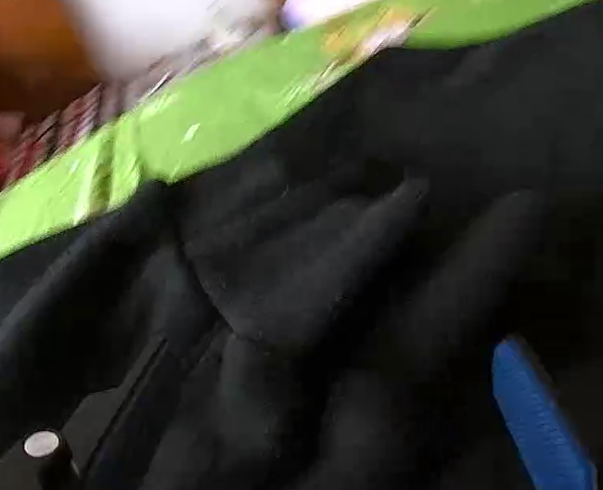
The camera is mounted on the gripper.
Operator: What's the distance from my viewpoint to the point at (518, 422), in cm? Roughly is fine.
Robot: 9 cm
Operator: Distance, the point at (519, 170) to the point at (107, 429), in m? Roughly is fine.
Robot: 0.21 m
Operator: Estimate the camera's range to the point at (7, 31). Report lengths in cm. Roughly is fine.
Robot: 125 cm
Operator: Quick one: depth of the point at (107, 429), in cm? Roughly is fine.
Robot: 8 cm
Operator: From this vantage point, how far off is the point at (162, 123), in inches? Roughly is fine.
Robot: 19 in
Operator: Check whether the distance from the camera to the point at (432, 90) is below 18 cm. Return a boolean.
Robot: false
